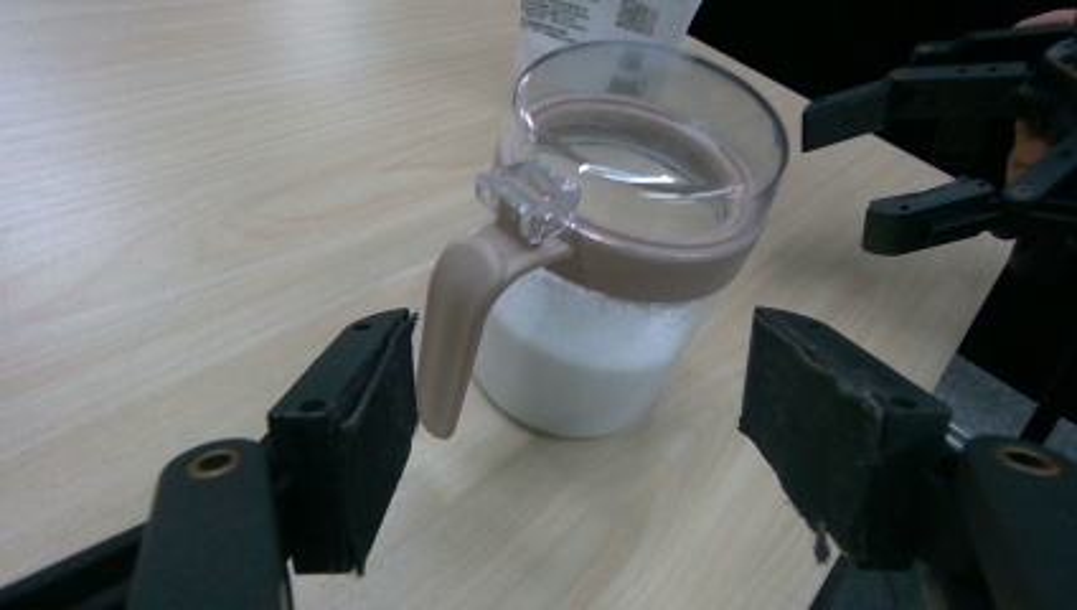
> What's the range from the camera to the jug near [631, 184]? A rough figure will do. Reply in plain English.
Its depth is about 137 mm.
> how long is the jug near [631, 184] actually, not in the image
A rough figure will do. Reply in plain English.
Roughly 135 mm.
